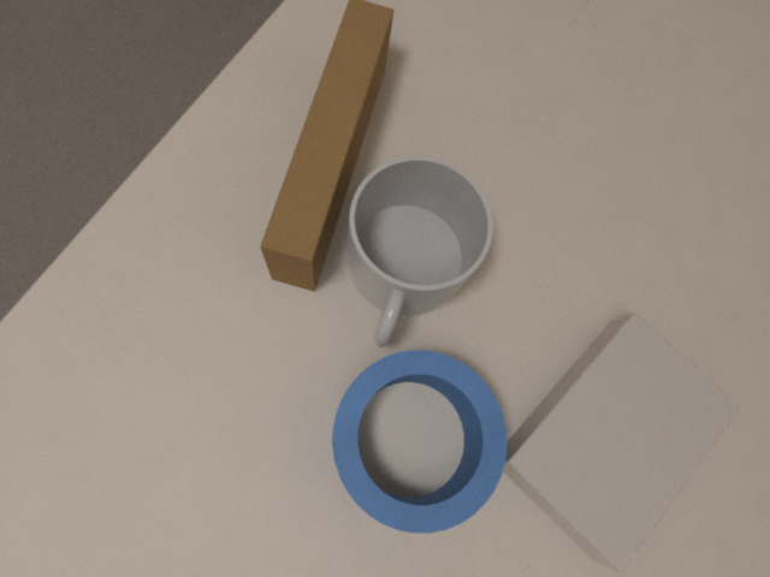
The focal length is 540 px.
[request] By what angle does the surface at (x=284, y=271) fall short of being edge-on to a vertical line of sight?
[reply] 0 degrees
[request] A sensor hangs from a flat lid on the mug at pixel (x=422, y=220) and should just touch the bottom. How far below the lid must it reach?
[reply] 6.7cm
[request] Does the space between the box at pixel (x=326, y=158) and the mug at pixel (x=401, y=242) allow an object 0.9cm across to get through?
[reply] Yes
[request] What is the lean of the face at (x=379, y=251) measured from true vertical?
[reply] 90 degrees
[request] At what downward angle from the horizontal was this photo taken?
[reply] 73 degrees
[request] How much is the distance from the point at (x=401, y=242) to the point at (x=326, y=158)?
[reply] 8.9cm
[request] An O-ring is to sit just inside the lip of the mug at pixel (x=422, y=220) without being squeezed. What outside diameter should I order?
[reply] 8.4cm
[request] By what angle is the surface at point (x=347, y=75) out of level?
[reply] 0 degrees
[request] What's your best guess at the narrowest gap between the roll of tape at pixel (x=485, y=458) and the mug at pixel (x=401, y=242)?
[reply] 0.7cm
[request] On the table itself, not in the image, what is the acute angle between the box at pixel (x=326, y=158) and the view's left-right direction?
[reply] 75 degrees
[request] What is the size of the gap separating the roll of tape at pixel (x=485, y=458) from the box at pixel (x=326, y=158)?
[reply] 7.0cm
